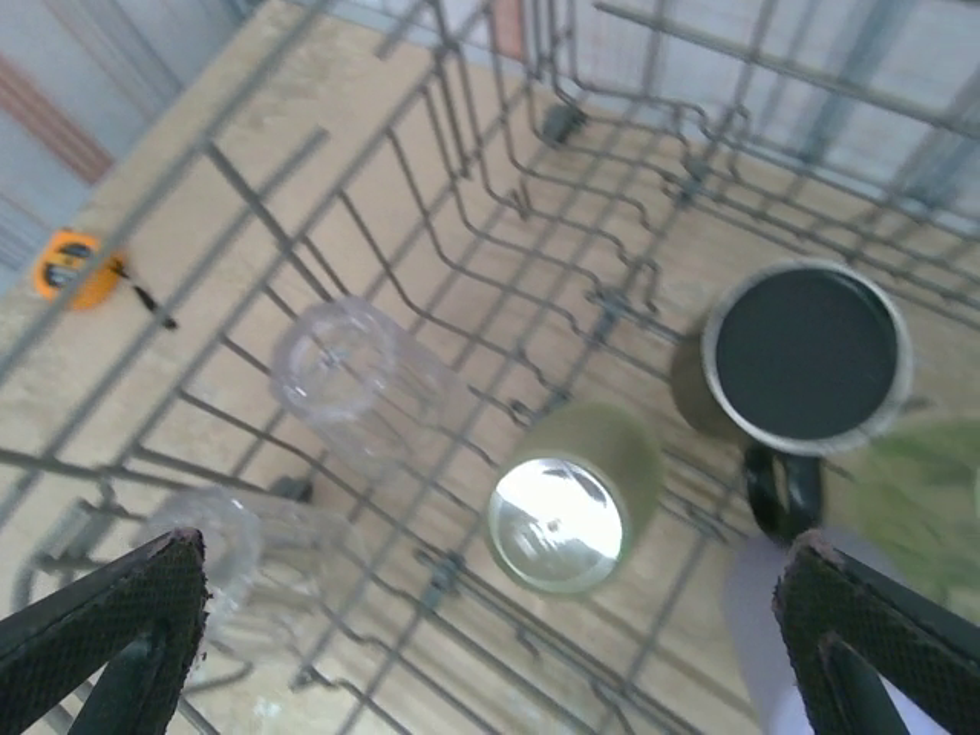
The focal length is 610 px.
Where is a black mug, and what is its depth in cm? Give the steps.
Position in the image: (793, 371)
Edges: (736, 286), (849, 448)
Span in pixels = √((849 − 736)² + (448 − 286)²) = 198 px
Real span ≈ 7.8 cm
Distance from the camera = focal length × real span / span in pixels = 610 × 7.8 / 198 = 24.0 cm
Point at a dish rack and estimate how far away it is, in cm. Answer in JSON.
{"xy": [545, 213], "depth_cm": 44.1}
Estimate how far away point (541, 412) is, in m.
0.36
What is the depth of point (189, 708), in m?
0.27
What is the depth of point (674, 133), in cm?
40.7
